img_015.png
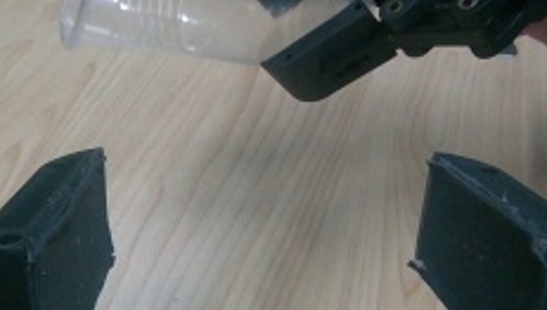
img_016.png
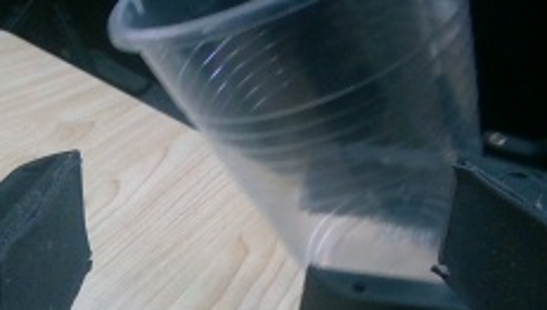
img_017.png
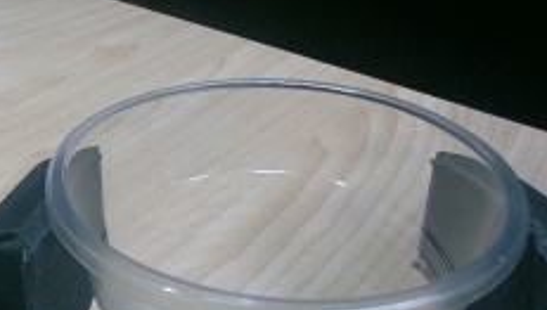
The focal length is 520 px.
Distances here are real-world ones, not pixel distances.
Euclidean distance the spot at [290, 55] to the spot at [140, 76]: 108 mm
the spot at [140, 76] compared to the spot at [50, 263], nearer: The spot at [50, 263]
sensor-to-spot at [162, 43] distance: 363 mm
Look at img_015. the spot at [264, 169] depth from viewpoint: 282 mm
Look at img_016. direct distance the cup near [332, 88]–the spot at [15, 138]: 343 mm
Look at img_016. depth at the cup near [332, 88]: 88 mm
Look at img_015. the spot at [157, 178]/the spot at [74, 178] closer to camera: The spot at [74, 178]
